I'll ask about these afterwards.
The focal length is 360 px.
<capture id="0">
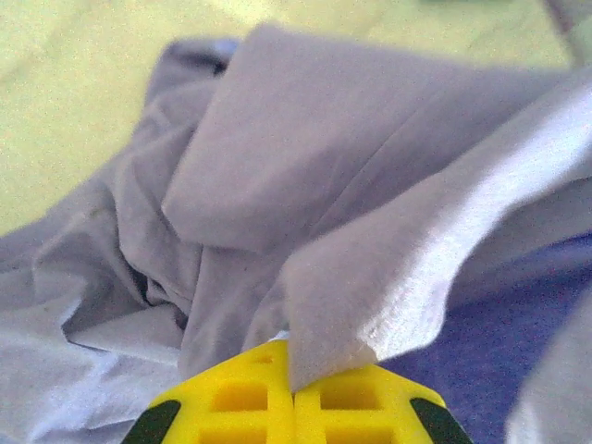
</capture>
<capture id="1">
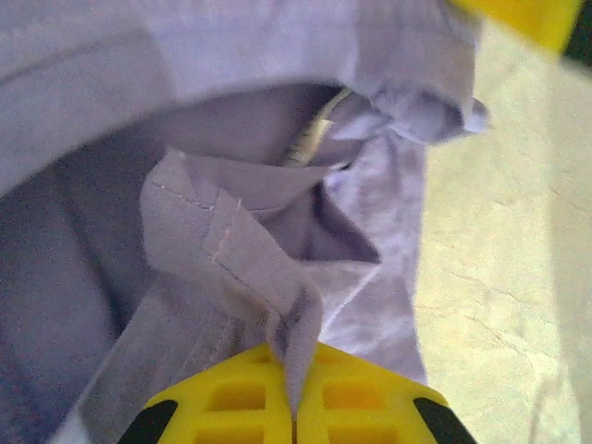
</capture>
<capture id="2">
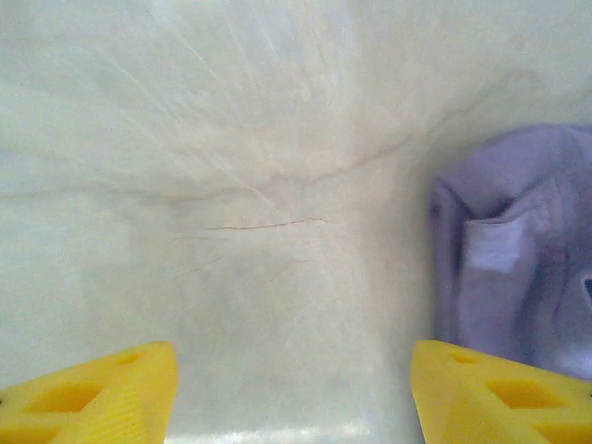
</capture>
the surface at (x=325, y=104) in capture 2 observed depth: 0.138 m
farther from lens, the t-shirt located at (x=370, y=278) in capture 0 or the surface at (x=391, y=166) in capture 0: the surface at (x=391, y=166) in capture 0
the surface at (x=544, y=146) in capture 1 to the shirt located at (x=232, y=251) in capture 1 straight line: 0.251 m
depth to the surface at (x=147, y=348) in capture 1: 0.105 m
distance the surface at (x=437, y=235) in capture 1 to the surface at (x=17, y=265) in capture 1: 0.187 m
